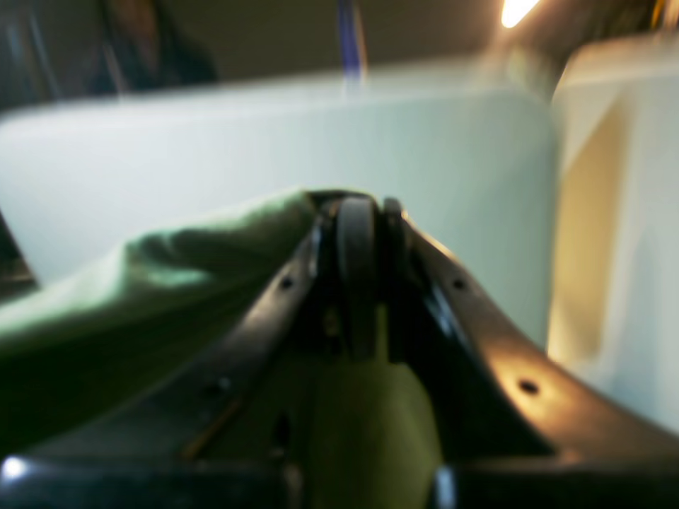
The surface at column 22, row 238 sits sixty-six centimetres from the camera.
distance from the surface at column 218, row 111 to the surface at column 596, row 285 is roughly fifty-eight centimetres
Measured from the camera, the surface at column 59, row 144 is fifty-seven centimetres away.
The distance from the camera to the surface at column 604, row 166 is fifty centimetres.
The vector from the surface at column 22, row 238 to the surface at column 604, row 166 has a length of eighty-eight centimetres.
